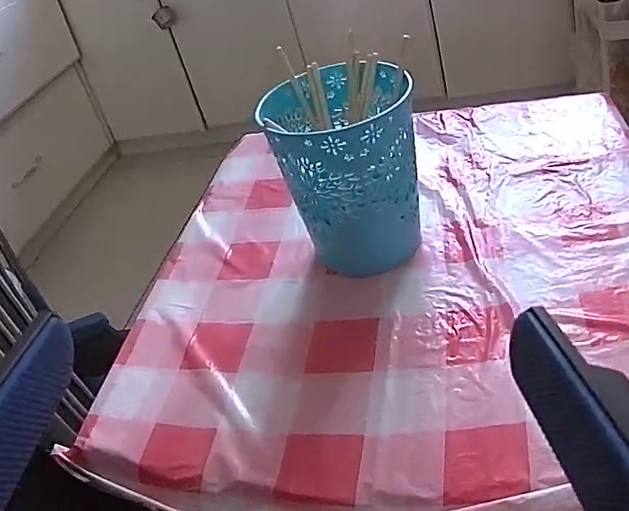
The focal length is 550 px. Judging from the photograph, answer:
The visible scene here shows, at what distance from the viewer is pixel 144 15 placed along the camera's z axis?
4.677 ft

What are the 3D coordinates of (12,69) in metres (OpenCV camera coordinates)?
(-0.834, -0.487, 1.286)

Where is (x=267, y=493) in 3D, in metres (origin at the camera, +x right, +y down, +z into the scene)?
(-0.030, 0.164, 0.351)

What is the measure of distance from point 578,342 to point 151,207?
4.420 ft

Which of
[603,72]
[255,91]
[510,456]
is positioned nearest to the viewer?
[510,456]

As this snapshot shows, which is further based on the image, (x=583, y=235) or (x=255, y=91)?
(x=255, y=91)

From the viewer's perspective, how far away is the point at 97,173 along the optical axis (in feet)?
5.656

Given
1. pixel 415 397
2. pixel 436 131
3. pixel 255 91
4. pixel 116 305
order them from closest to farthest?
pixel 415 397 < pixel 436 131 < pixel 116 305 < pixel 255 91

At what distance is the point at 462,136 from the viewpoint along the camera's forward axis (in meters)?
0.626

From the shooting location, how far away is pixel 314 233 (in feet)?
1.595

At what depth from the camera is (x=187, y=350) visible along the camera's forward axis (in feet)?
1.558

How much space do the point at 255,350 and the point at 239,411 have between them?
0.209ft

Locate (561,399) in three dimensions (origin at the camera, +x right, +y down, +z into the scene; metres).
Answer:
(0.047, 0.029, 0.096)

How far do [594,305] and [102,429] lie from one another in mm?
404

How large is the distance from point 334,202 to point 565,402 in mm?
351

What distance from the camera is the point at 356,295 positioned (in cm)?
48.3

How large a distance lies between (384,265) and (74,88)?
146.3cm

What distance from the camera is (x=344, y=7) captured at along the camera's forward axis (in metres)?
1.312

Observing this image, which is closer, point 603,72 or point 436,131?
point 436,131

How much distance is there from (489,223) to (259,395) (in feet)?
0.862

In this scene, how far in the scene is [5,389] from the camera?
0.087 m

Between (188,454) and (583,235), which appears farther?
(583,235)

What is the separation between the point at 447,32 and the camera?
1297 millimetres
